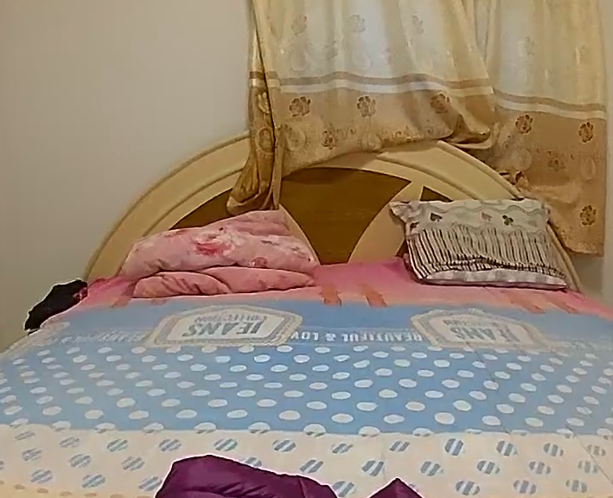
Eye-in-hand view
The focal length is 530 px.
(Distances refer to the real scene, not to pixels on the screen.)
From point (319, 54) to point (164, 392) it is 1.45 m.
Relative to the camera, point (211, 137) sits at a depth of 1.95 m.
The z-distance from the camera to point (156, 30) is 1.92 m.
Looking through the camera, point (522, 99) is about 1.92 m away.
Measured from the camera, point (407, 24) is 1.82 m away.
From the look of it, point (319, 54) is 1.86 m from the camera.
